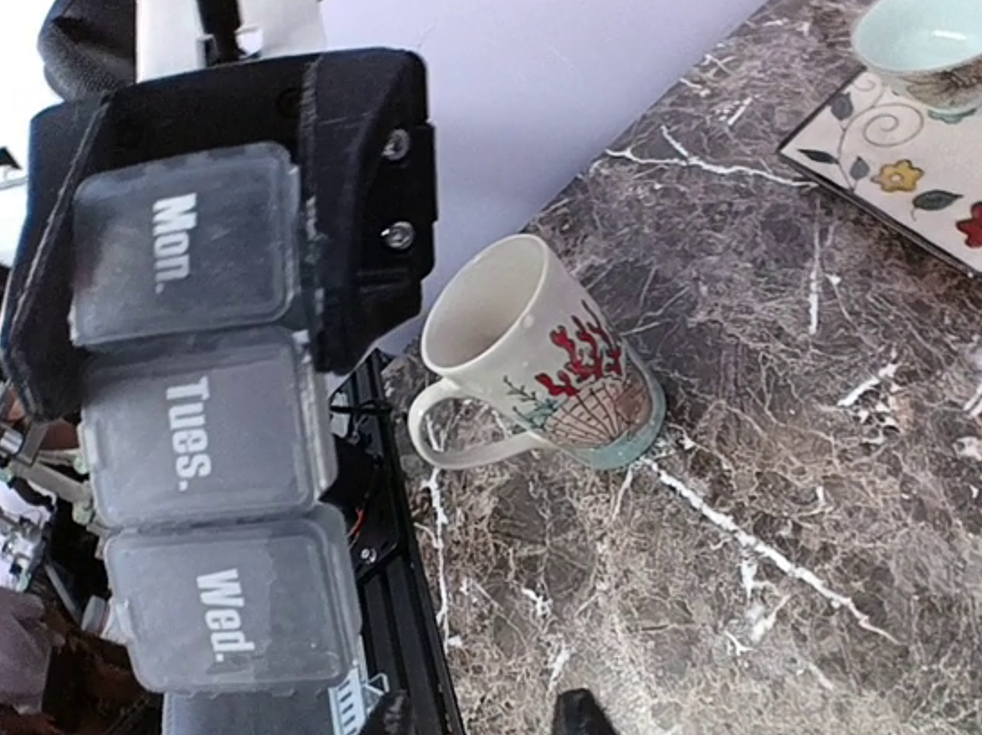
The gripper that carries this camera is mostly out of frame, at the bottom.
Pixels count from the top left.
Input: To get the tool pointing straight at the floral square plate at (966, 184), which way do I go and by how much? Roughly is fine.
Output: Right: 0.29m / up: 0.09m.
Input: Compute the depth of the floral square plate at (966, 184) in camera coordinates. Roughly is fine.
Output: Approximately 0.28m.
